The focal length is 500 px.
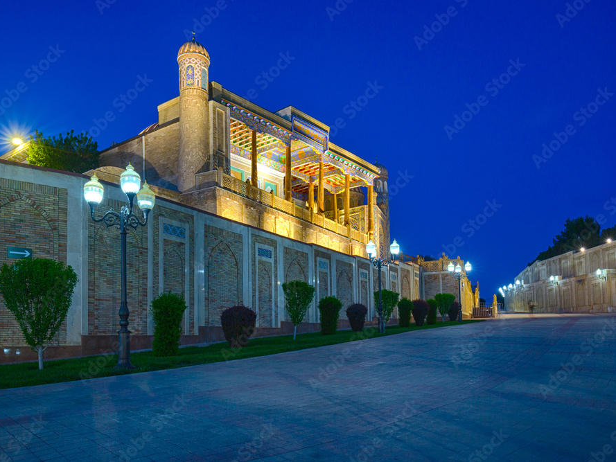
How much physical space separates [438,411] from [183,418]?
3255 mm

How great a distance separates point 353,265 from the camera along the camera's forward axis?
3532 centimetres

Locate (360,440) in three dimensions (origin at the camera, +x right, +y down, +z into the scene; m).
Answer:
(0.55, 2.18, 5.26)

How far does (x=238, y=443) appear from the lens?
16.7 ft

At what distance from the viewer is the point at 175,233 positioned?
19.7 metres

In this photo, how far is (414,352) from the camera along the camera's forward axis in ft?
46.4

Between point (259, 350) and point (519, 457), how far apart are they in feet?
37.9

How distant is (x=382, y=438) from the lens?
533cm

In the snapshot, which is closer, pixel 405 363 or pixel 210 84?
pixel 405 363

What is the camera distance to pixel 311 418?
624 cm

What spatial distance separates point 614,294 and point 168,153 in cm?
5348

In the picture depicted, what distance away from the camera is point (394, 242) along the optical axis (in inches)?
919

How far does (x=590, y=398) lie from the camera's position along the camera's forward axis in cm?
721

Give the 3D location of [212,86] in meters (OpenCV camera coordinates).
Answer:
(-5.62, -8.46, 29.36)

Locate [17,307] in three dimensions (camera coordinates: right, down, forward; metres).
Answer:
(-6.72, 1.76, 11.46)

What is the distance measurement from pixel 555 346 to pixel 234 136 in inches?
975

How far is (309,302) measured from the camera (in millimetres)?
22166

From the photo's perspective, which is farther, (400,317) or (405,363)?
(400,317)

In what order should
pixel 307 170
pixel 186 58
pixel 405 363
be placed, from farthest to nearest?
1. pixel 307 170
2. pixel 186 58
3. pixel 405 363

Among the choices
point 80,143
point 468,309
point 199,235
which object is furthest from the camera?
point 468,309

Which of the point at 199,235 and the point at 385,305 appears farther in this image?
the point at 385,305

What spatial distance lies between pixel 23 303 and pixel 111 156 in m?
23.9

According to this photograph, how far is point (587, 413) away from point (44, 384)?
8.73m
